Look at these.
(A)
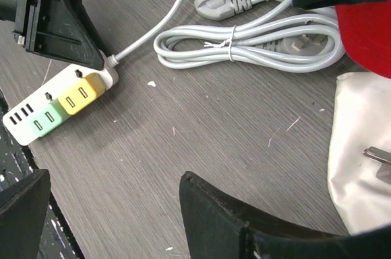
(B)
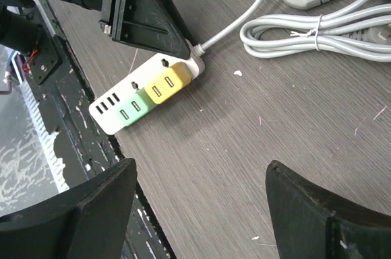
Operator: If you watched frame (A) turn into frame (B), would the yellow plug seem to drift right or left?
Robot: Right
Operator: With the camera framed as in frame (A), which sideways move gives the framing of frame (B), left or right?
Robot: Left
